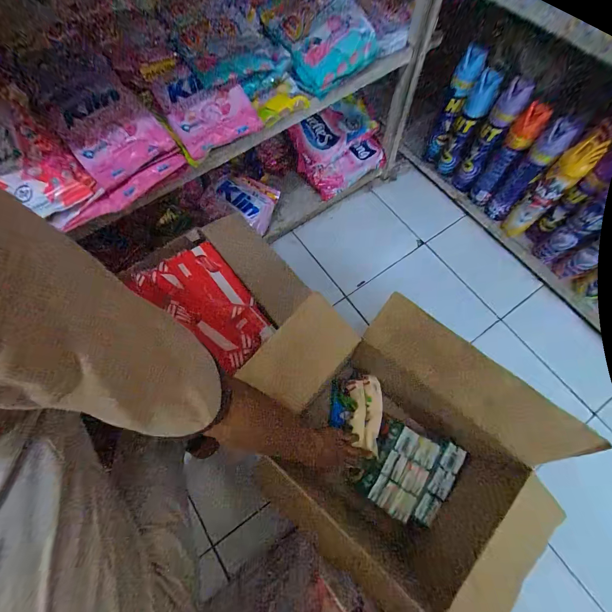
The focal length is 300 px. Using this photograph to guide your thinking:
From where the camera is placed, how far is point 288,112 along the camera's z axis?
64.0 cm

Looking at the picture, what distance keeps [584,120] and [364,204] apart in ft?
1.809

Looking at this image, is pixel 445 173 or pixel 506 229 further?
pixel 445 173

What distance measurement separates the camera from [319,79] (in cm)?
64.4

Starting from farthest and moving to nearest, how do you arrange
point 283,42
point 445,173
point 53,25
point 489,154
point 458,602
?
1. point 445,173
2. point 489,154
3. point 283,42
4. point 53,25
5. point 458,602

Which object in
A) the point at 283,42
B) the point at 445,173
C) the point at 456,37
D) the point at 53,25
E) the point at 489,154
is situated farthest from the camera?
the point at 445,173

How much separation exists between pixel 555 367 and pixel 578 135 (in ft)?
1.924

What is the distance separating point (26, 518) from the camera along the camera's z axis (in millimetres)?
293

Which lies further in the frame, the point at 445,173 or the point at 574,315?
the point at 445,173

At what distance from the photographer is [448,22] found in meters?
0.707

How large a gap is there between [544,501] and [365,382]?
363mm

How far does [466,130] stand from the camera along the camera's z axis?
2.937 ft

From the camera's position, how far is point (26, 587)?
10.83 inches

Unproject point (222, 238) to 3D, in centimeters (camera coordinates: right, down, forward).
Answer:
(-19.2, -15.6, 69.9)

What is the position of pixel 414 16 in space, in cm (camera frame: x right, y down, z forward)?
(25.2, -67.1, 70.3)

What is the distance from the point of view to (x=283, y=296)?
65.7cm

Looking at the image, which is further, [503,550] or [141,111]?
[141,111]

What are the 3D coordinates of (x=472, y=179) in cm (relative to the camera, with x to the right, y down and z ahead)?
(52.6, -40.0, 96.0)

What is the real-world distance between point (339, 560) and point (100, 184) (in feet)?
2.309

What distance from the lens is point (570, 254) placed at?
0.796 m

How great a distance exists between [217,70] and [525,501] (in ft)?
3.240

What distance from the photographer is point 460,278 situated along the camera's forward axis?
0.890 meters

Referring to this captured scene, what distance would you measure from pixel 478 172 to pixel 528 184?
0.506ft
